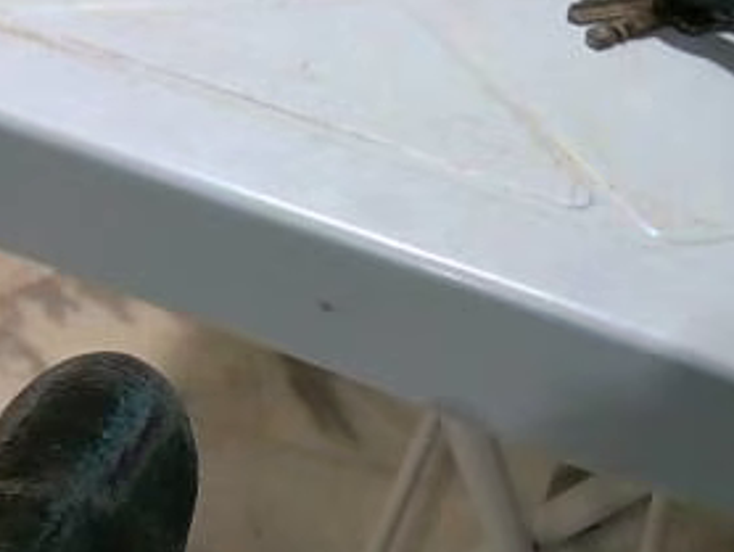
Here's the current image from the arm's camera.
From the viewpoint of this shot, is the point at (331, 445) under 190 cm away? Yes.
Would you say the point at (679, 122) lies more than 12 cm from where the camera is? Yes.
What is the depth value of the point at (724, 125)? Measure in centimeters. Looks like 25.7 cm.
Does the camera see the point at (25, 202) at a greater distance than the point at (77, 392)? Yes.
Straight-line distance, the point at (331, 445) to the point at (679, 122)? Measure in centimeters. Roughly 85.2 cm.
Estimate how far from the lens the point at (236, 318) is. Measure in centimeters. Its depth is about 23.0 cm.
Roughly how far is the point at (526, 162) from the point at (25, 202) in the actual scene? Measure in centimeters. Best guess: 10.8 cm.
